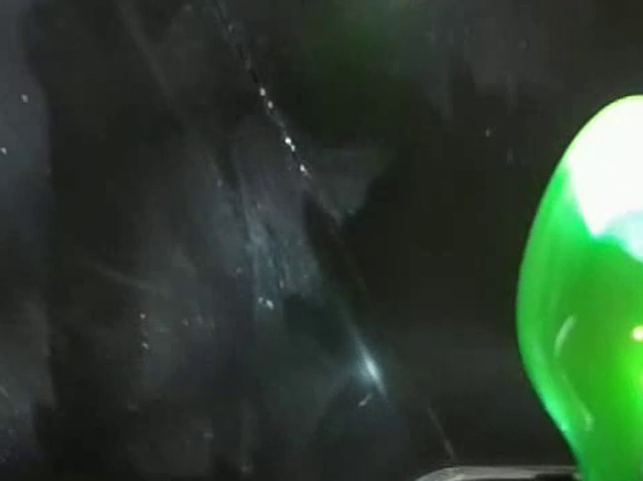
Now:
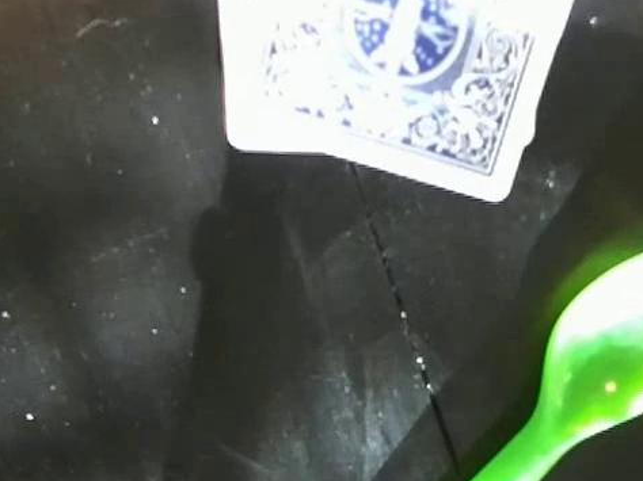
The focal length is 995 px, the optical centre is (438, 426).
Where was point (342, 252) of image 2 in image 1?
[186, 31]
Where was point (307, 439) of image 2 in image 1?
[188, 246]
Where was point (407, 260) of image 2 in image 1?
[255, 30]
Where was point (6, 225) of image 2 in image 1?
out of view
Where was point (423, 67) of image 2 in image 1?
out of view
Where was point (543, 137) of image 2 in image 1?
out of view
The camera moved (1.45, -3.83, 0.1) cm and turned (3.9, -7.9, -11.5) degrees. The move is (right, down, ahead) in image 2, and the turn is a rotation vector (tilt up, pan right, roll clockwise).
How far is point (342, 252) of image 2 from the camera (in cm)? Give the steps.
Same point in image 1: (186, 31)
Lens distortion: small
Corrected for the turn = (186, 31) rotated by (-3.9, 7.9, 11.5) degrees = (404, 87)
Parallax in y = 87 - 252 = -165 px
Pixels from centre = 87 - 426 = -339 px
Depth = (focal length * move down - pixels from centre * move ahead) / parallax = (995 * (-3.83) - (-339) * 0.1) / (-165) = (-3810.85 - (-33.9)) / (-165) = -3776.95 / (-165) = 22.9 cm
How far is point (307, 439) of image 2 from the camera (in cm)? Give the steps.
Same point in image 1: (188, 246)
Lens distortion: small
Corrected for the turn = (188, 246) rotated by (-3.9, 7.9, 11.5) degrees = (363, 287)
Parallax in y = 287 - 439 = -152 px
Pixels from centre = 287 - 426 = -139 px
Depth = (focal length * move down - pixels from centre * move ahead) / parallax = (995 * (-3.83) - (-139) * 0.1) / (-152) = (-3810.85 - (-13.9)) / (-152) = -3796.95 / (-152) = 25.0 cm
